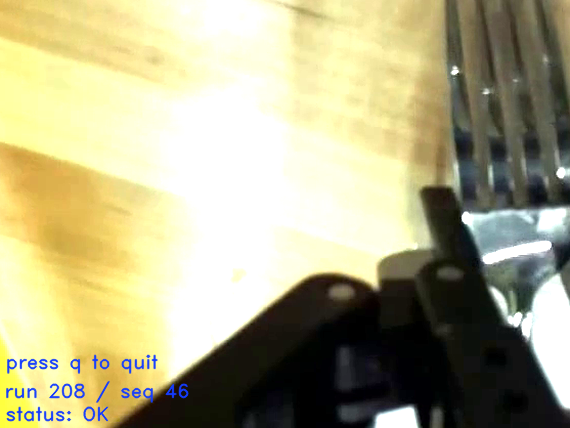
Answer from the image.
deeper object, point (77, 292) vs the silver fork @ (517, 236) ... point (77, 292)
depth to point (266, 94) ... 177 mm
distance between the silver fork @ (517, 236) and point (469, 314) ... 50 mm
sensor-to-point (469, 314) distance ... 112 mm
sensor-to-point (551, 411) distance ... 86 mm
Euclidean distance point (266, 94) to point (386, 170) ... 33 mm
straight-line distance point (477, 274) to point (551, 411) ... 42 mm
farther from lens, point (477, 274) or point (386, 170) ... point (386, 170)
